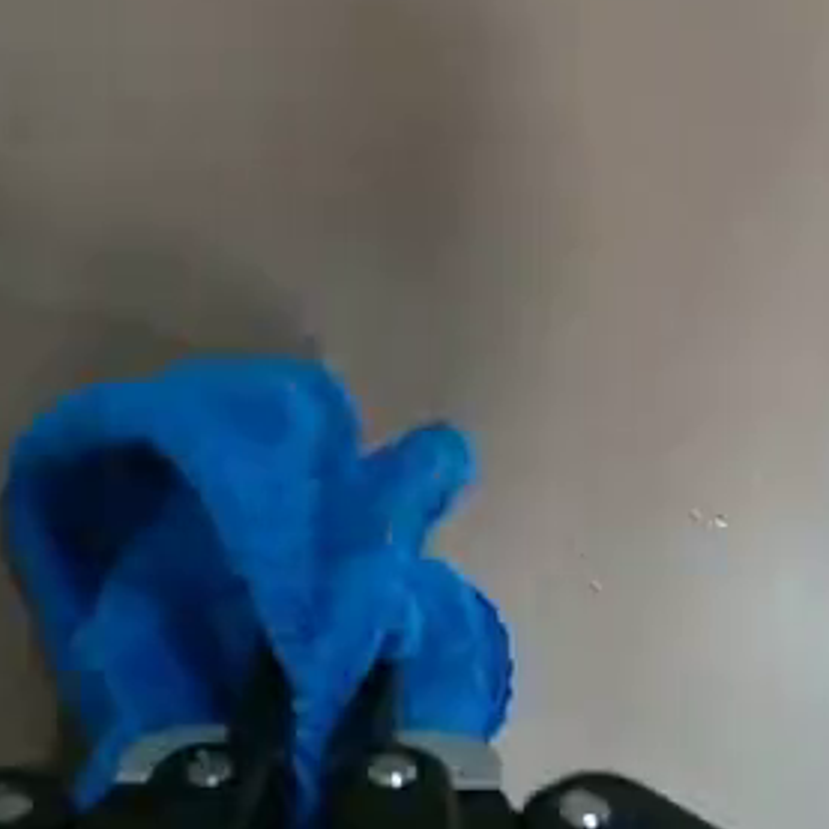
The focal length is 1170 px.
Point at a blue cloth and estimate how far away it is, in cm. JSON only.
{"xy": [202, 513], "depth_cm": 14.9}
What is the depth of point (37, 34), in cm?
20.3
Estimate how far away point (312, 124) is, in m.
0.24
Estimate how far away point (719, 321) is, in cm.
32.9
